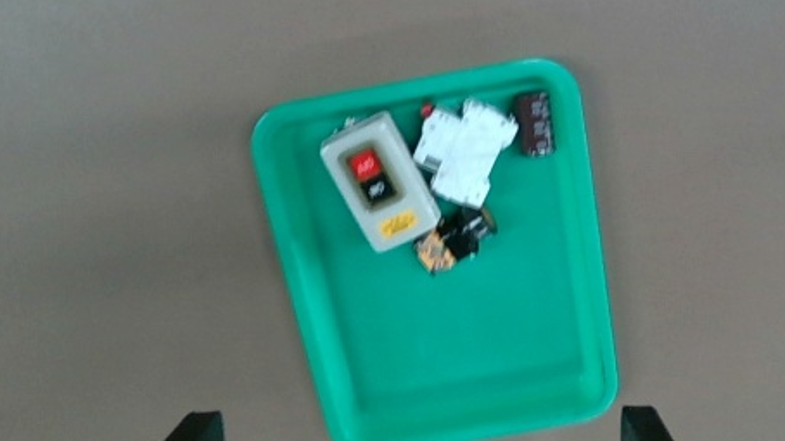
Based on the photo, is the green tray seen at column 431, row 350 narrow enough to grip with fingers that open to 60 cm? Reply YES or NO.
YES
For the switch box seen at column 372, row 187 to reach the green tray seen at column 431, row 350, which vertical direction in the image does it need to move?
down
